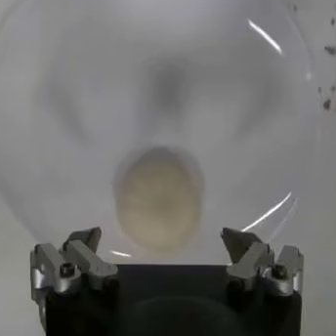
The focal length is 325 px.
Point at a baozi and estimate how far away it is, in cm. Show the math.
Pixel: (158, 197)
Edge pixels: (128, 236), (191, 166)
Apparent span = √((191 − 128)² + (236 − 166)²) = 94 px
Actual span ≈ 9.4 cm
Depth = focal length × actual span / apparent span = 325 × 9.4 / 94 = 32.5 cm
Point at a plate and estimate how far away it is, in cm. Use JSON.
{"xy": [56, 104], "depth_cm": 30.7}
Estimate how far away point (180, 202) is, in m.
0.328
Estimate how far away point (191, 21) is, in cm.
31.0
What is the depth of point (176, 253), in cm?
32.7
